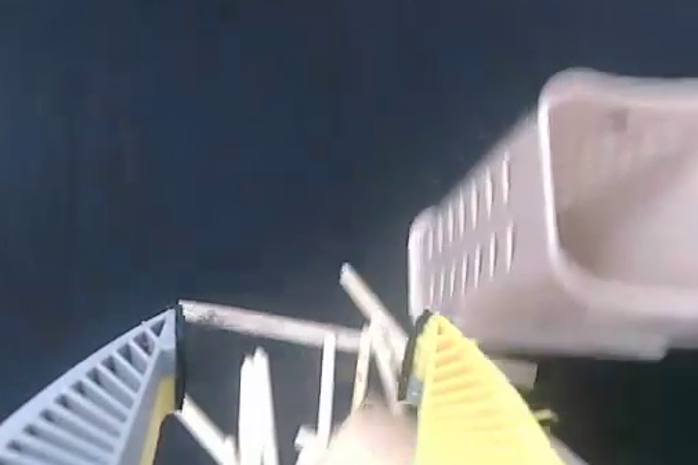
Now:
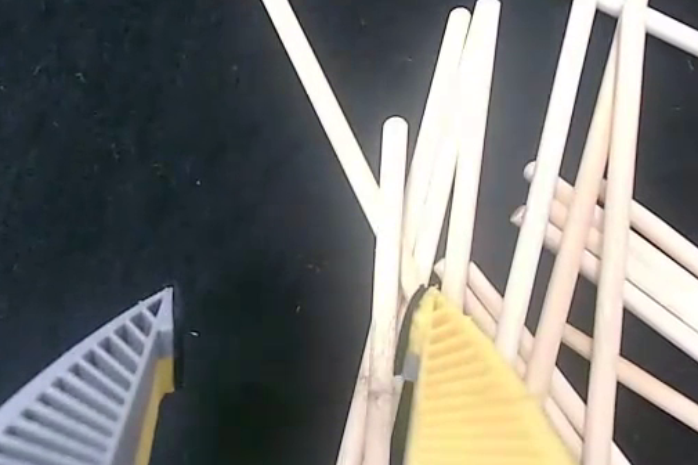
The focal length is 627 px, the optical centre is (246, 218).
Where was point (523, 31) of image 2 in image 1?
[302, 365]
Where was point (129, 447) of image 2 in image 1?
on the gripper
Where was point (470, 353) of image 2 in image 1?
on the gripper
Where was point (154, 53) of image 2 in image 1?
hidden
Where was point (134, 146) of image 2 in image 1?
out of view
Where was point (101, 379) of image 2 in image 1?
on the gripper
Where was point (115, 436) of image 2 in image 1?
on the gripper
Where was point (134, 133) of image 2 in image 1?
out of view
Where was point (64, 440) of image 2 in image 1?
on the gripper
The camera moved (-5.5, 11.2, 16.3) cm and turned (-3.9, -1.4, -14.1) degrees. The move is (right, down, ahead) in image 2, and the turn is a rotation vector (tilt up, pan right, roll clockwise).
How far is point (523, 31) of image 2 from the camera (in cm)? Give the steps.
Match in image 1: (302, 365)
Lens distortion: small
Without the rotation = (302, 365) rotated by (3.9, 1.4, 14.1) degrees = (285, 332)
Shift in y = 332 - 31 = 301 px
Pixels from centre = 332 - 218 = 114 px
Depth = (focal length · move down - pixels from centre · move ahead) / shift = (627 · 11.2 - 114 · 16.3) / 301 = (7022.4 - 1858.2) / 301 = 5164.2 / 301 = 17.2 cm
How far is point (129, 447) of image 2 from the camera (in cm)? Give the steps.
Match in image 1: it moves with the camera, so can't triangulate
Depth by eye ≈ 9.4 cm
